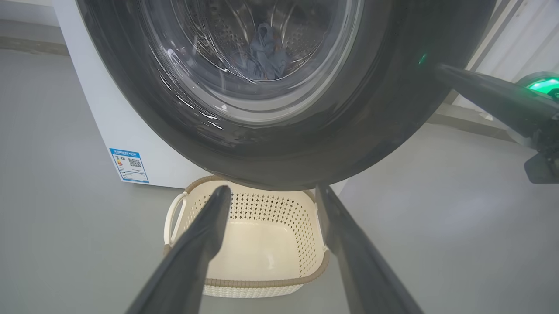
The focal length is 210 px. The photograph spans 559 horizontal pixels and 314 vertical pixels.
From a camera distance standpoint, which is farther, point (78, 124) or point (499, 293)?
point (78, 124)

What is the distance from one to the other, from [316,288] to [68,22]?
2.091 ft

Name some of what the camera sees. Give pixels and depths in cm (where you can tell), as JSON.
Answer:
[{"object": "cream basket", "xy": [262, 209], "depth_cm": 51.7}, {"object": "glass", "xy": [263, 52]}, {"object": "blue label sticker", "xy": [128, 164], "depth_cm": 48.3}]

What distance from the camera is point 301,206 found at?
1.612 feet

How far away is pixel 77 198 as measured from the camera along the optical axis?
1.610 feet

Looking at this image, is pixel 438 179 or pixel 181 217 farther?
pixel 438 179

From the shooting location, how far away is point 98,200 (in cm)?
49.8

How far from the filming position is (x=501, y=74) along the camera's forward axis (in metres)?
1.231

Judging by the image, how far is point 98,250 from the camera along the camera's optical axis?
41.8cm

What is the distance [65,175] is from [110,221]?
0.213 meters

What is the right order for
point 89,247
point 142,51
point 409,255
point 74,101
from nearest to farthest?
point 142,51 → point 89,247 → point 409,255 → point 74,101

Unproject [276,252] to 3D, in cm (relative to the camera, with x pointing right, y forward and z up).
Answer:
(-0.7, 48.7, -22.6)

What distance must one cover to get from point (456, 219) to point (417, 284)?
336 millimetres

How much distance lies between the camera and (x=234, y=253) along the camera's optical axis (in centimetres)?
47.0

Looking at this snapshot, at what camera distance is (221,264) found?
445 millimetres

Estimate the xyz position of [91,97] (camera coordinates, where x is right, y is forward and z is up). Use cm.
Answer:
(-34.0, 37.0, 10.4)

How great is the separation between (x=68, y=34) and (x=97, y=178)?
379mm

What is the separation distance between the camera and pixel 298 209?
0.495 meters
